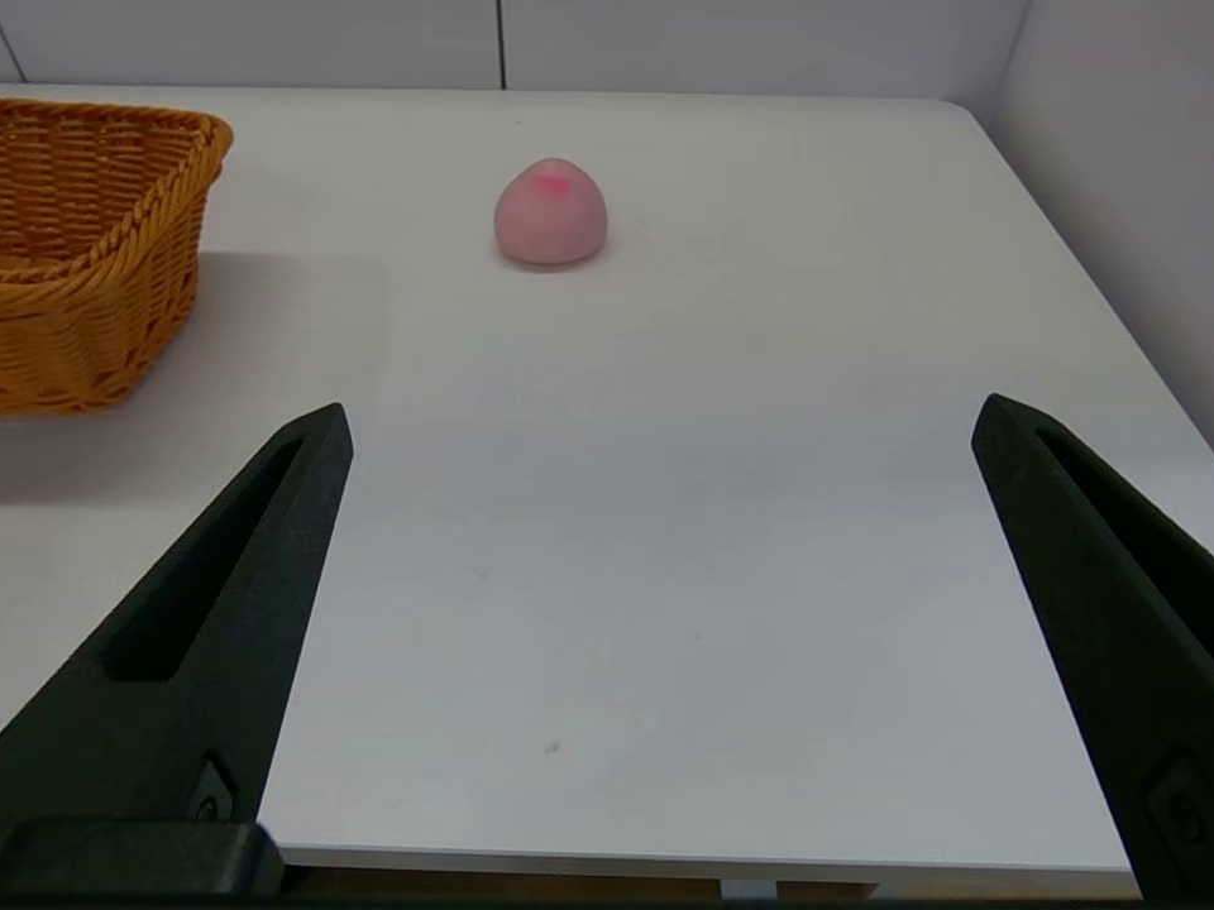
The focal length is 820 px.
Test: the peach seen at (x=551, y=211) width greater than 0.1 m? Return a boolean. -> false
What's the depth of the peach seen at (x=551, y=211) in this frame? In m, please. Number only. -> 0.452
